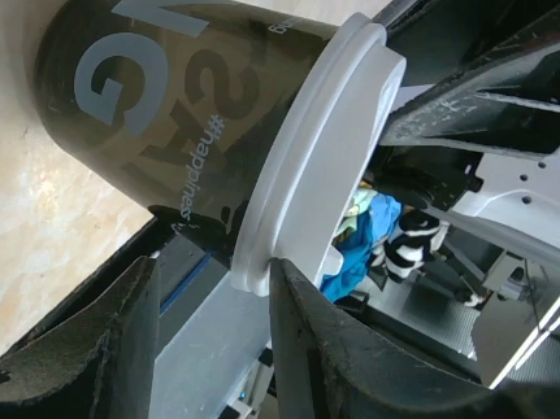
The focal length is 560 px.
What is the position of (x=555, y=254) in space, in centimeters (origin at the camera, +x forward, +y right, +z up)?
(52.5, 24.0, -4.0)

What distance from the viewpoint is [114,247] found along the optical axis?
0.292m

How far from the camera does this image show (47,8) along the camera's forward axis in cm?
17.1

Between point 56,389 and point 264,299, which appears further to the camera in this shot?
point 264,299

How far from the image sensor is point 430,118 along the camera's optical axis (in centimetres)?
21.0

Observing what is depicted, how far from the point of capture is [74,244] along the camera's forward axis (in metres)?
0.253

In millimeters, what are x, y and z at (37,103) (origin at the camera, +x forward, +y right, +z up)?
(183, -83, 36)

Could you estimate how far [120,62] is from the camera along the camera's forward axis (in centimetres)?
15.7

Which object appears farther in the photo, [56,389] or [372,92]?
[372,92]

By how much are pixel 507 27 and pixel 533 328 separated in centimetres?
99.9

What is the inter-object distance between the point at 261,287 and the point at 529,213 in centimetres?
40.9

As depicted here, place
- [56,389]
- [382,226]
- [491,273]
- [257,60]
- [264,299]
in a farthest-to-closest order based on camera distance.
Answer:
[491,273]
[382,226]
[264,299]
[257,60]
[56,389]

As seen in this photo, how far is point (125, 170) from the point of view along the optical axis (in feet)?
0.535

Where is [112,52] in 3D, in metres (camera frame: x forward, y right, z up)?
(0.158, -0.049, 0.046)

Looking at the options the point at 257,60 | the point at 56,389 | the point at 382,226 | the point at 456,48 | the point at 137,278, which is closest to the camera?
the point at 56,389

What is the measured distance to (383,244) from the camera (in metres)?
1.053

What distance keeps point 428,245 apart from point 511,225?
557 mm

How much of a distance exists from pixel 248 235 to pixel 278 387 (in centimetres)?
3.6

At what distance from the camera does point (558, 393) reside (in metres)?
0.035

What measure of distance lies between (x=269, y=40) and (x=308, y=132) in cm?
3.3

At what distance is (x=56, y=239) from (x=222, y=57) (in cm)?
13.2

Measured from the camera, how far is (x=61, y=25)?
17.1 cm

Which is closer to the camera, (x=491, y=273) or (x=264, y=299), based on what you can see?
(x=264, y=299)
